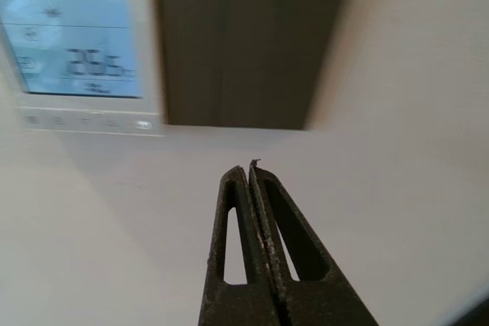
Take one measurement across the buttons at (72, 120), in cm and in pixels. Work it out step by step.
Physical span ≈ 8.1 cm
Edge pixels: (21, 118), (159, 124)
Span in pixels = sqrt((159 - 21)^2 + (124 - 118)^2) = 138 px
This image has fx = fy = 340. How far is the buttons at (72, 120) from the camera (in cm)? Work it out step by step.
Depth = focal length * physical span / span in pixels = 340 * 8.1 / 138 = 20.0 cm
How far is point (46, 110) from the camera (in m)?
0.193
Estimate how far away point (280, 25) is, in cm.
15.7
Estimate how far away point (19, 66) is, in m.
0.174
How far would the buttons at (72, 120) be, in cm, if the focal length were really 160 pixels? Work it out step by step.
Depth = focal length * physical span / span in pixels = 160 * 8.1 / 138 = 9.4 cm
